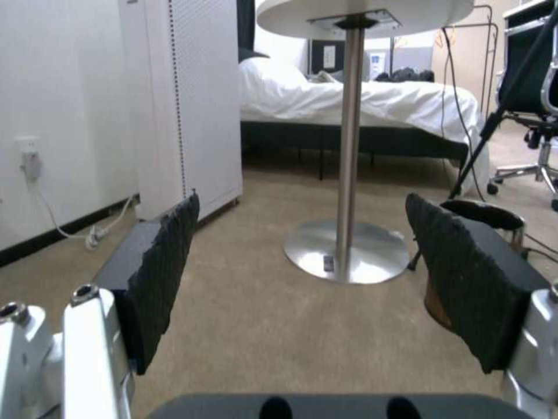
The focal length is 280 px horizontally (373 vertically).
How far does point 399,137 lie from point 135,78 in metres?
1.772

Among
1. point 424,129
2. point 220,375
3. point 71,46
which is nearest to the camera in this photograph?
point 220,375

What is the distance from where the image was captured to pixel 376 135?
216.4cm

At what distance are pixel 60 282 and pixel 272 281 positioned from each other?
0.809 metres

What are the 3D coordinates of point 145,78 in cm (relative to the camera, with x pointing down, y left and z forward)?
(-42.6, 58.2, 122.2)

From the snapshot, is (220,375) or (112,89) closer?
(220,375)

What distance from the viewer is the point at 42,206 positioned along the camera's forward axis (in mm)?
1279

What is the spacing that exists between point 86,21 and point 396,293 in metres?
1.708

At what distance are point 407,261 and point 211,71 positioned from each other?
1.116 metres

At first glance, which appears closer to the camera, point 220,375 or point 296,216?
point 220,375

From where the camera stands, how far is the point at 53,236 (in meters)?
1.333

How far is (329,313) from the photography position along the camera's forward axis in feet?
3.054

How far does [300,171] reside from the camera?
2499 mm

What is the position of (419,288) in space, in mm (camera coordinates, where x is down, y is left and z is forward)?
(223, -524, 1045)

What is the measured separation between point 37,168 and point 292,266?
3.857 ft

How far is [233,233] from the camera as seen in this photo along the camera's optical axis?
142.3 cm

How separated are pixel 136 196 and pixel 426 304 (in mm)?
1642

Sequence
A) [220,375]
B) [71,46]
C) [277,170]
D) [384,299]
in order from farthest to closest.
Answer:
[277,170] > [71,46] > [384,299] > [220,375]

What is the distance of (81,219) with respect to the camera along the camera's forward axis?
4.742 ft

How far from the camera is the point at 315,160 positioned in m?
2.859

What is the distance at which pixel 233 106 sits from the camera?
5.233 ft

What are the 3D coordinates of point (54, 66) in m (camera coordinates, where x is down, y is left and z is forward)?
(-0.487, 1.029, 1.282)

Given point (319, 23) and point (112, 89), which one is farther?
point (112, 89)
